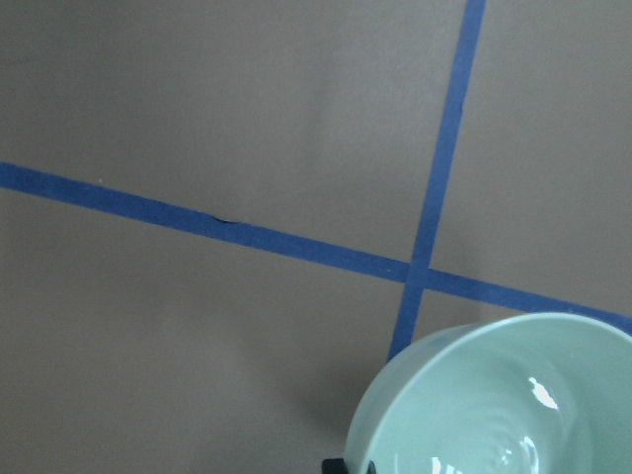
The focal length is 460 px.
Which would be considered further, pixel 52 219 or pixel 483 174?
pixel 483 174

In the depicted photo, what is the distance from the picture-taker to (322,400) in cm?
20.8

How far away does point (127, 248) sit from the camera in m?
0.19

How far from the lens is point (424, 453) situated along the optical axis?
0.20 meters

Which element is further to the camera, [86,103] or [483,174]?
[483,174]

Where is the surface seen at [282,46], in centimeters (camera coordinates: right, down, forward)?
(-1.5, -8.5, 20.2)

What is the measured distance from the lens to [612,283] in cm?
23.7

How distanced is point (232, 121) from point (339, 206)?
0.06 metres

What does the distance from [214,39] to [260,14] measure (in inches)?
0.90

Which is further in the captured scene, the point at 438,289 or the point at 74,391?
the point at 438,289

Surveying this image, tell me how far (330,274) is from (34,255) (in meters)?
0.12

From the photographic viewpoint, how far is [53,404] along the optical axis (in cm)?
18.9

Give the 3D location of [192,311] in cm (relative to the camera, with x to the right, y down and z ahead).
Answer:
(-5.3, 3.1, 19.8)

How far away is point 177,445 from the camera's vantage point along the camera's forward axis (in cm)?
19.9

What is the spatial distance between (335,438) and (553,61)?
0.691 feet

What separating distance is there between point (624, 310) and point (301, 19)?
21.8cm

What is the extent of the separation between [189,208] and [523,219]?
0.524 feet

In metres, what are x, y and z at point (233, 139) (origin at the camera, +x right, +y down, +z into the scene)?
(-0.036, -0.043, 0.199)

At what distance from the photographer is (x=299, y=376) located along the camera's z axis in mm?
207

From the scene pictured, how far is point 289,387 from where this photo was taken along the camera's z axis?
0.21 metres

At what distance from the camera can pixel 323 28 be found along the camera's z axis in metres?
0.20
